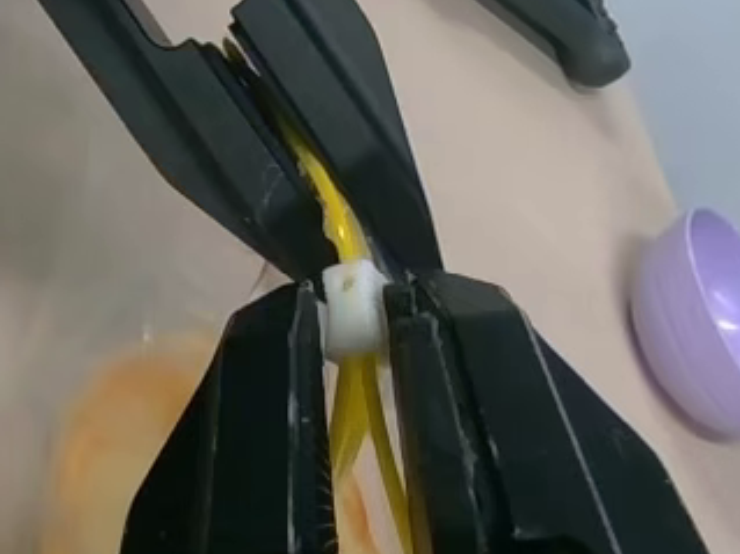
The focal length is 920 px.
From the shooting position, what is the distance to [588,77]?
1.878ft

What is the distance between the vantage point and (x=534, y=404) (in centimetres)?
7.2

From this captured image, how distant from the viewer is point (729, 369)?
0.453 meters

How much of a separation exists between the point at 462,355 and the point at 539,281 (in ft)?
1.225

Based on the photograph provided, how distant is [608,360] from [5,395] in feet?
1.061

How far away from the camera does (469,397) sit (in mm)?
74

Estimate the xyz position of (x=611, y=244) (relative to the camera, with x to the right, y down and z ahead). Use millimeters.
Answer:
(132, -19, 523)

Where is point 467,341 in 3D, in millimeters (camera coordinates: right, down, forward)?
(8, 5, 79)

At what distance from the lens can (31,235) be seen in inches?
9.16

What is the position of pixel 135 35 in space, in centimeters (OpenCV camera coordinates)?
(-3.1, -3.2, 11.8)

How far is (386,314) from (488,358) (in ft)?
0.063

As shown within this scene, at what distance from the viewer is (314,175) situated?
0.120 meters

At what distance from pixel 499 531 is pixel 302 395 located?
0.063 ft

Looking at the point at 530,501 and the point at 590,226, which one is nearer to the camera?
the point at 530,501

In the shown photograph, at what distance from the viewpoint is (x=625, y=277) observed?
1.695 feet

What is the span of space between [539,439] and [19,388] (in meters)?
0.174

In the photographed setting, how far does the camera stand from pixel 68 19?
12.0 centimetres

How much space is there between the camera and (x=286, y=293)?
93 mm

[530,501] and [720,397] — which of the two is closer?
[530,501]

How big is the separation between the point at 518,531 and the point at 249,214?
6.8cm
